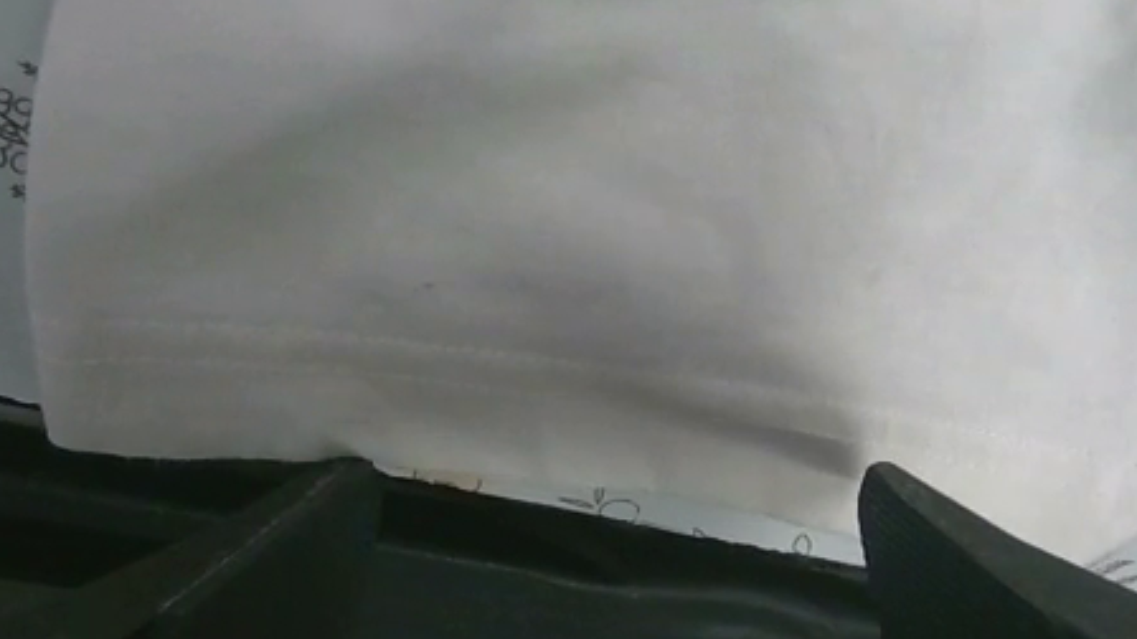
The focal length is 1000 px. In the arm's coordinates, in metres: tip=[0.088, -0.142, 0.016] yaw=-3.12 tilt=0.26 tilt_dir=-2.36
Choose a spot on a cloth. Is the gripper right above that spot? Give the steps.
Cloth: at (729, 125)
Spot straight below the gripper: (600, 455)
Offset right in the picture ~ 0.016 m
Offset up in the picture ~ 0.055 m
Picture right, in the arm's axes = (cos(yaw), sin(yaw)) = (cos(-3.12), sin(-3.12)) = (-1.000, -0.022)
Picture up, in the arm's axes = (-sin(yaw), cos(yaw)) = (0.022, -1.000)
Move = offset right * picture right + offset up * picture up = 0.016 * (-1.000, -0.022) + 0.055 * (0.022, -1.000) = (-0.015, -0.055) m
New position = tip + move = (0.088, -0.142) + (-0.015, -0.055) = (0.073, -0.197) m
Length of the move = sqrt((-0.015)**2 + (-0.055)**2) = 0.057 m
Lined up (within 0.02 m)? 0.057 >= 0.02, so no
